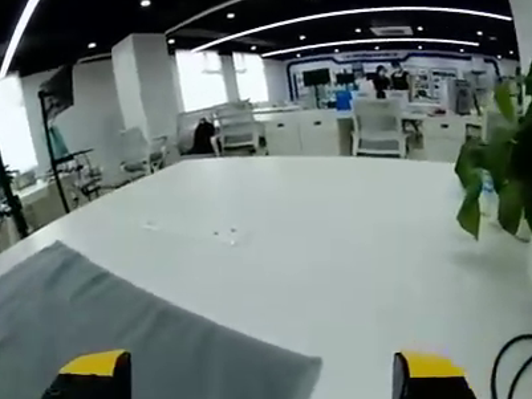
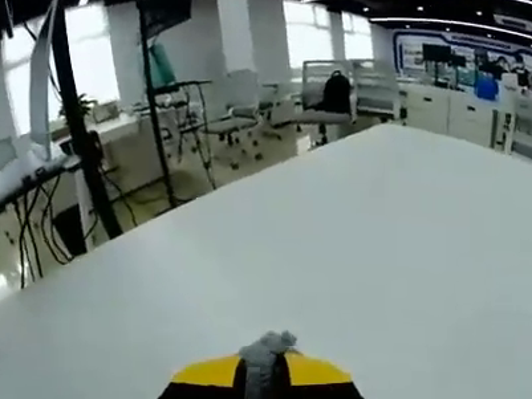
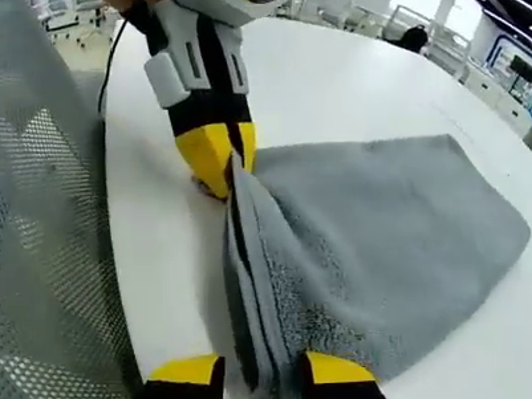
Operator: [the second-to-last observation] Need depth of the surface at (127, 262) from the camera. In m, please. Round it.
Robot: 0.3
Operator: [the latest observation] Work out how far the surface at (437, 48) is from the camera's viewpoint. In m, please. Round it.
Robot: 2.2
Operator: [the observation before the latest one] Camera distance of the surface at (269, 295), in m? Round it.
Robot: 0.2
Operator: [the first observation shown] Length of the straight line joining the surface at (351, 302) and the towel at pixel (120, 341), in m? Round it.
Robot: 0.3
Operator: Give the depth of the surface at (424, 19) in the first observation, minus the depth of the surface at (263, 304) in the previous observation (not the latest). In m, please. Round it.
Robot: 4.0
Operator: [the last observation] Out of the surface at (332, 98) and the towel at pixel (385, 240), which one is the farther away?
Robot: surface at (332, 98)
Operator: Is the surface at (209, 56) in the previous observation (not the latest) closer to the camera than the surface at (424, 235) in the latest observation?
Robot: No.
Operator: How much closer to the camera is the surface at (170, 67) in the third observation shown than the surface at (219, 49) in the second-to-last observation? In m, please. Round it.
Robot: 4.1
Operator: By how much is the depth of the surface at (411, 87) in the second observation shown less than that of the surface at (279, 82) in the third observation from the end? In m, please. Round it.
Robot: 4.1
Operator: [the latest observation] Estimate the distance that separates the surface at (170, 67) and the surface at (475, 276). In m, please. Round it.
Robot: 0.3
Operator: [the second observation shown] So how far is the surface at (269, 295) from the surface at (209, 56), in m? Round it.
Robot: 4.8
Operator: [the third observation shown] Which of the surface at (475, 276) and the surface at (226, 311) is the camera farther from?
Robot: surface at (475, 276)
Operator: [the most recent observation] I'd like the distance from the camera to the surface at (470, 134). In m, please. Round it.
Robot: 0.4
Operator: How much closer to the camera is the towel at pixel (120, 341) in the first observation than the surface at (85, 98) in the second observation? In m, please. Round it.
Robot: 2.0
